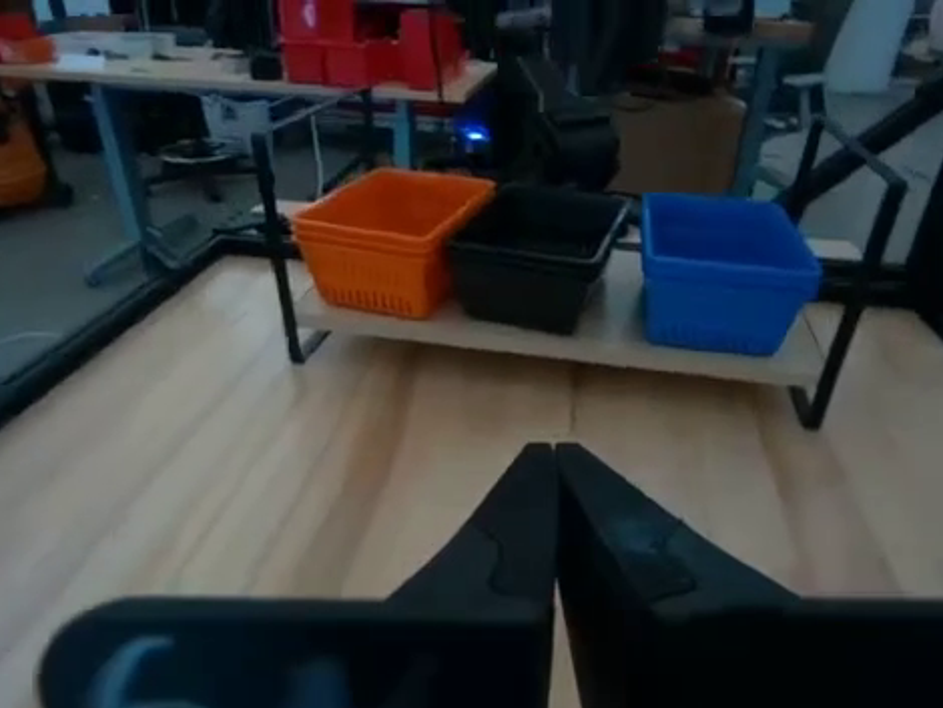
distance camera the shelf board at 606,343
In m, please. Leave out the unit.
0.480
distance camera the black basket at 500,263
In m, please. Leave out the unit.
0.455
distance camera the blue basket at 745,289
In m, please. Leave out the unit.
0.433
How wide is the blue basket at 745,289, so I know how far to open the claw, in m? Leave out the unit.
0.111
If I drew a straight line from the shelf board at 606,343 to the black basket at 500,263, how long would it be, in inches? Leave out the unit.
3.9
